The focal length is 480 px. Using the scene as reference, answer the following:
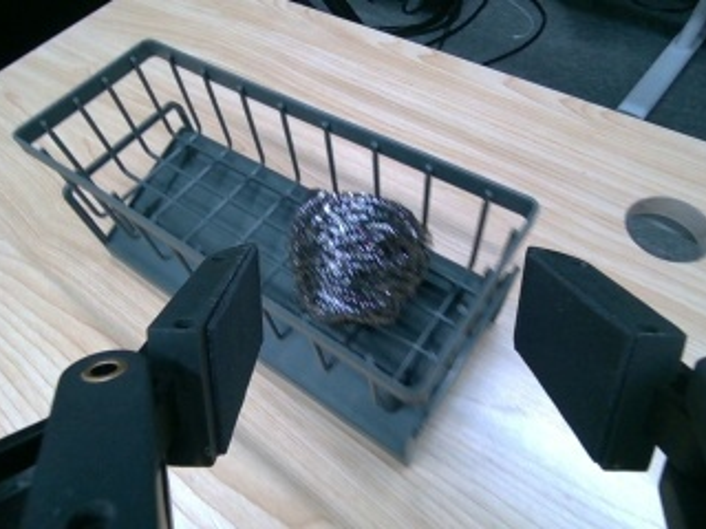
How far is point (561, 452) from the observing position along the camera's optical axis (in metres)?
0.226

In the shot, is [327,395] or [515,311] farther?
[515,311]

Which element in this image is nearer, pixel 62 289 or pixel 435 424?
pixel 435 424

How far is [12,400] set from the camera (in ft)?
0.865

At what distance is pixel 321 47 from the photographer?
41.7 centimetres

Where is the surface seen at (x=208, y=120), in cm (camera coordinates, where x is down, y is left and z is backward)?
(-11.4, 11.4, -37.6)

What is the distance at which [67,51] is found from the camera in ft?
1.472

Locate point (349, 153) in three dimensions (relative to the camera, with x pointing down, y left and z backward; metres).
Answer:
(-0.080, 0.002, -0.344)

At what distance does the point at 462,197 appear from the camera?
0.314 m

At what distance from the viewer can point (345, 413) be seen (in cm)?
23.0

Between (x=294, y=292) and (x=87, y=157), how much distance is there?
0.743 ft

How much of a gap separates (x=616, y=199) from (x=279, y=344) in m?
0.228

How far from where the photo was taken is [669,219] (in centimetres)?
30.6

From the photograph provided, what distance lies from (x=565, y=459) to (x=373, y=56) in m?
0.333

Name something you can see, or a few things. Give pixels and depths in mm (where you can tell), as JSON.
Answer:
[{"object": "steel-wool scourer", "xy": [358, 256], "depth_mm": 181}, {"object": "grey wire basket", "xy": [159, 166]}]

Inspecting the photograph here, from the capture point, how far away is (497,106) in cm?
35.8

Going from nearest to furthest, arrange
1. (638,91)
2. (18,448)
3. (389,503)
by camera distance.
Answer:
(18,448), (389,503), (638,91)

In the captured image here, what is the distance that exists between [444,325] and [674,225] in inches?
7.28
